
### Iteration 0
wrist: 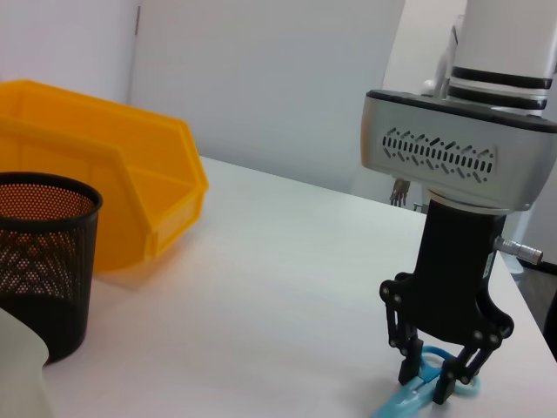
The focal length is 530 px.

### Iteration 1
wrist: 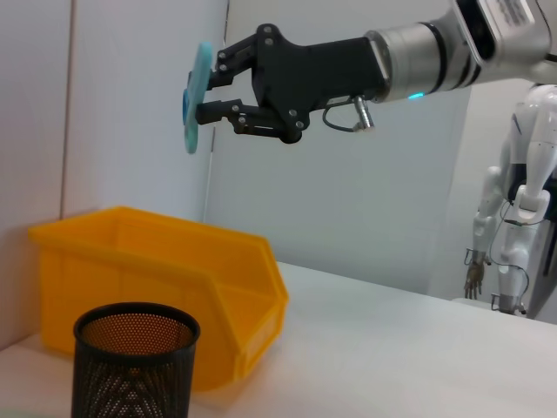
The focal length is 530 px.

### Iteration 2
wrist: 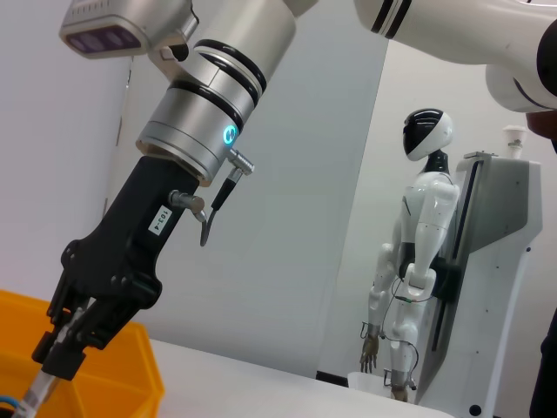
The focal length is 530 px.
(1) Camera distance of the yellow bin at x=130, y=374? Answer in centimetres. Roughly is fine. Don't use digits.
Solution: Fifty-two centimetres.
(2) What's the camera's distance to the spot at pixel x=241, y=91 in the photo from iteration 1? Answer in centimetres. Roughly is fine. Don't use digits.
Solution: Eighty-seven centimetres.
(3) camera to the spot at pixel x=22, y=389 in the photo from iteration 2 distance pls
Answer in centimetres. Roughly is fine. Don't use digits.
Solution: Forty centimetres.
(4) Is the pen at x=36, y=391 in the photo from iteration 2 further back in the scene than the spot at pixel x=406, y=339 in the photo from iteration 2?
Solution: No.
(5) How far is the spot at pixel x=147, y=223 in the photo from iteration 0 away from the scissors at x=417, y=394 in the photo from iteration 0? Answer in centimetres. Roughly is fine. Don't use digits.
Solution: Twenty-four centimetres.
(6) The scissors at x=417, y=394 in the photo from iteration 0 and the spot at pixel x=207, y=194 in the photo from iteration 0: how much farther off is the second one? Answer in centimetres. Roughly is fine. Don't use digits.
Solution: Thirty-two centimetres.
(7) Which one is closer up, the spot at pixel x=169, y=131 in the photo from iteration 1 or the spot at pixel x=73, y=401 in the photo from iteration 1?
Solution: The spot at pixel x=73, y=401 in the photo from iteration 1.
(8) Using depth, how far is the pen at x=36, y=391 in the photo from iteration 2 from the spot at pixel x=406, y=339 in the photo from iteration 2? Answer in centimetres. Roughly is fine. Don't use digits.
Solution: One hundred sixty-eight centimetres.
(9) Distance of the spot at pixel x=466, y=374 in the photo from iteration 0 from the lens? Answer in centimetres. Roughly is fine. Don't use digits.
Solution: Thirty-seven centimetres.
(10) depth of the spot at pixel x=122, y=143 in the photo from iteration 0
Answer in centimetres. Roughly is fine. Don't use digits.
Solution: Fifty-four centimetres.
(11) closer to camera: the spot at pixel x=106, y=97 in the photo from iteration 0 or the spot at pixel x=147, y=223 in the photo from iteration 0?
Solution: The spot at pixel x=147, y=223 in the photo from iteration 0.
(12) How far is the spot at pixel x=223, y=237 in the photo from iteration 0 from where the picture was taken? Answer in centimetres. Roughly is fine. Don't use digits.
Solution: Fifty-nine centimetres.
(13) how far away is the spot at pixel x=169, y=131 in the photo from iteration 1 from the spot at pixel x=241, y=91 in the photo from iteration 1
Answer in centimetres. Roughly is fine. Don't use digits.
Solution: Eighteen centimetres.
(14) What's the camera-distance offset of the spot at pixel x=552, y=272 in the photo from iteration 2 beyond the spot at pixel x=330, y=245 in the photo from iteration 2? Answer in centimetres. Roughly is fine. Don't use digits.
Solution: One hundred ninety-two centimetres.
